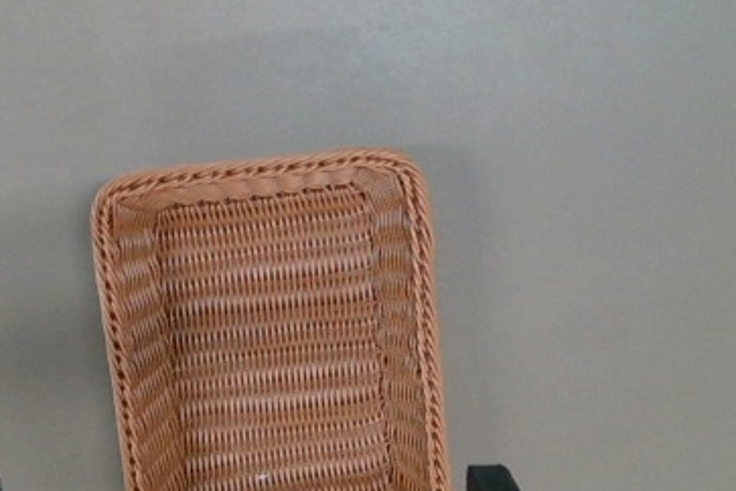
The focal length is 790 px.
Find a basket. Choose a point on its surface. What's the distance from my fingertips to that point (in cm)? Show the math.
Where the fingertips would meet: pixel (237, 481), depth ≈ 16.4 cm
Basket: pixel (268, 283), depth ≈ 62.9 cm
Forward = object depth - fingertip depth = 62.9 - 16.4 = 46.5 cm
Right of the fingertips ≈ -0.5 cm
Down from the fingertips ≈ 1.0 cm
Distance = √(forward² + right² + down²) = √(46.5² + (-0.5)² + 1.0²) = 46.5 cm
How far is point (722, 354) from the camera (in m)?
0.64
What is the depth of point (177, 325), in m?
0.63
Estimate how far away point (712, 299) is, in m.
0.63
